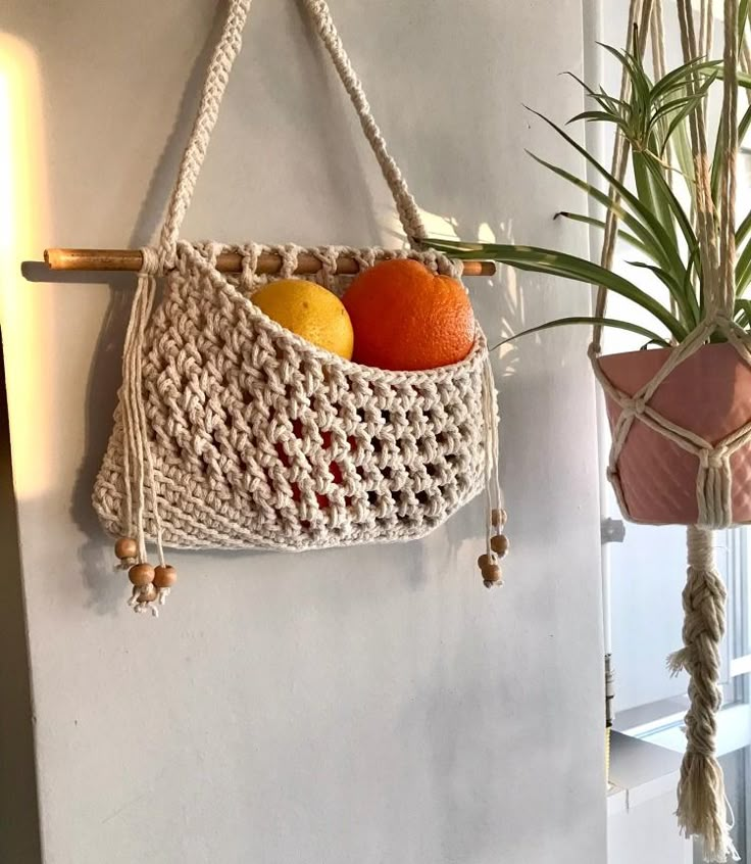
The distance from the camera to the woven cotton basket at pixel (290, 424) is 74.7cm.
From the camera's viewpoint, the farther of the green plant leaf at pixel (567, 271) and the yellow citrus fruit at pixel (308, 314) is the green plant leaf.
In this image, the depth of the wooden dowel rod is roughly 78.3cm.
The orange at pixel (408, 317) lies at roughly 77.2cm from the camera.
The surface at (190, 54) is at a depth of 81.7cm.
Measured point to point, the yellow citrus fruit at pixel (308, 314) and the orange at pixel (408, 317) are 6.7cm apart.
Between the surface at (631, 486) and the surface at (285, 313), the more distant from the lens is the surface at (631, 486).
